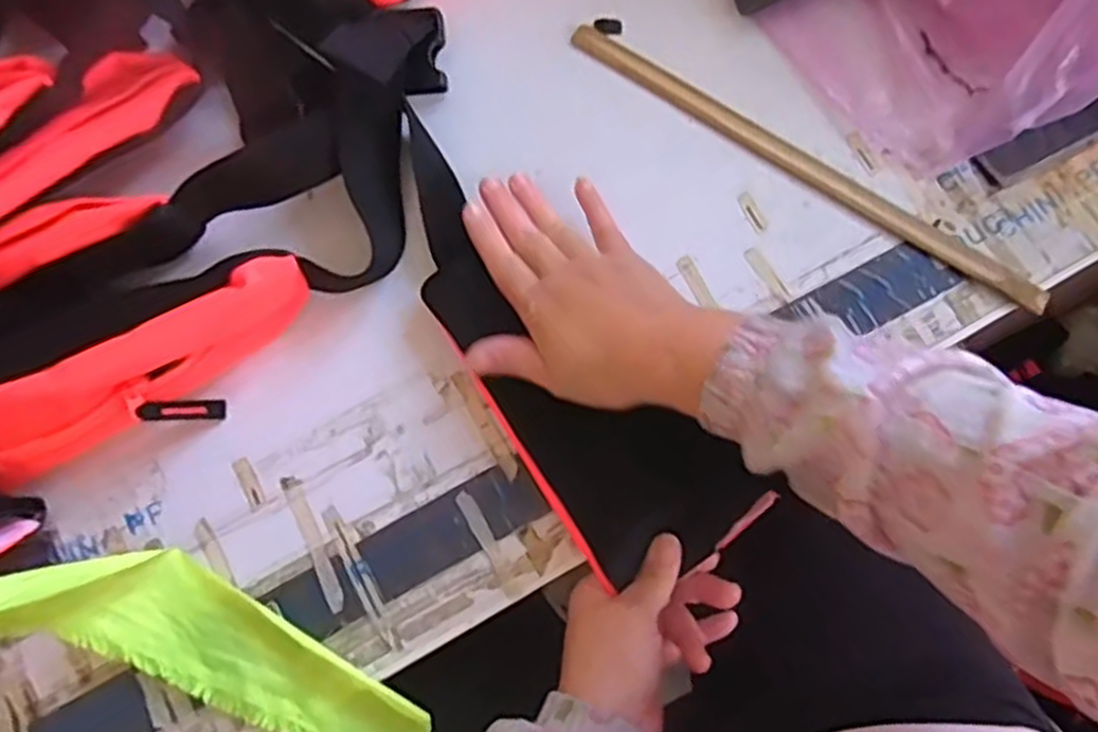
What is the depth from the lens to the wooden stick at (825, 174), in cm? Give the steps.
Edges: (580, 27), (1046, 306)
True size across the view: about 34.6 cm
Apparent size = sqrt((1046 - 580)^2 + (306 - 27)^2) = 543 px
Focal length: about 820 px
Distance from the camera = focal length * true size / apparent size = 820 * 34.6 / 543 = 52.3 cm
